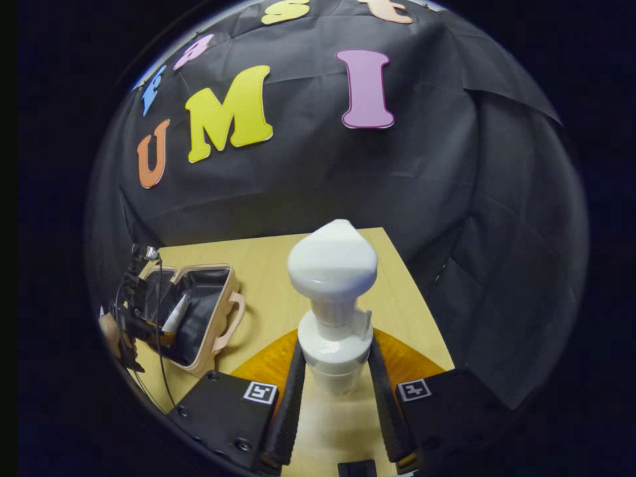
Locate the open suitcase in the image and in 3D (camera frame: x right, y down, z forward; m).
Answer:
(202, 317), at (-0.285, 0.207, 0.440)

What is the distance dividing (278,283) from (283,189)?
1.177 feet

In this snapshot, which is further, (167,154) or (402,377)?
(167,154)

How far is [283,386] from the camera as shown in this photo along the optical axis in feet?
0.239

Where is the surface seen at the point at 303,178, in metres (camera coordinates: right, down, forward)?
(-0.051, -0.228, 0.701)

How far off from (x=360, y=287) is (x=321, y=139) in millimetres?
676

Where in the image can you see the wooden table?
(282, 265)

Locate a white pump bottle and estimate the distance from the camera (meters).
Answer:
[333,292], 0.075 meters

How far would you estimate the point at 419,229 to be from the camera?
0.801m

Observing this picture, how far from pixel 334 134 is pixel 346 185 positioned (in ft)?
0.660

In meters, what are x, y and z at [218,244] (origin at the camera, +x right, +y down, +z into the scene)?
(-0.387, 0.019, 0.790)

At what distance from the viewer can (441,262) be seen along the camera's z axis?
35.01 inches

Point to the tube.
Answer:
[175, 315]

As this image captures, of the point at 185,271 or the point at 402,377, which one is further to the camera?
the point at 185,271

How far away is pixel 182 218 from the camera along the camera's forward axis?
2.537ft

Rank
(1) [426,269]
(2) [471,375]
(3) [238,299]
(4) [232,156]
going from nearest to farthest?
(2) [471,375] → (3) [238,299] → (4) [232,156] → (1) [426,269]

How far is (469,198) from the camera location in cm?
72.0

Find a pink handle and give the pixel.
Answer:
(234, 317)

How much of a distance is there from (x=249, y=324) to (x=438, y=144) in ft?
2.836

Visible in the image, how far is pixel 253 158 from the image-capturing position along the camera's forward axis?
664 mm

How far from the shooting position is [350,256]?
0.083 metres

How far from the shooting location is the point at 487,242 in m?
0.651
